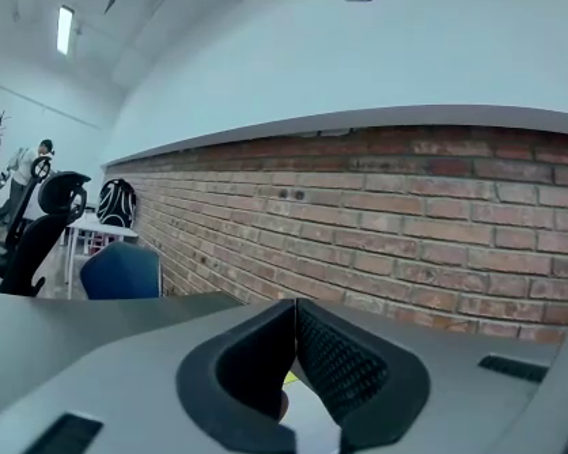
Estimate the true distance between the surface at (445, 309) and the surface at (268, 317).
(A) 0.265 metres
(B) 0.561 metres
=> (B)
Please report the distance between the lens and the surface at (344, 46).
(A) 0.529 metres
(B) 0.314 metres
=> (A)
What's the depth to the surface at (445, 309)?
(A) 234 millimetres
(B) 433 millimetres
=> (B)
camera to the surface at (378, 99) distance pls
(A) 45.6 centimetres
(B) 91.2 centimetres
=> (A)
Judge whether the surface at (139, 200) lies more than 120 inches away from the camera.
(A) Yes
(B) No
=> (B)
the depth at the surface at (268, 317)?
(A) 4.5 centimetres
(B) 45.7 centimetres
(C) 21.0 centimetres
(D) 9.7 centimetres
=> (D)
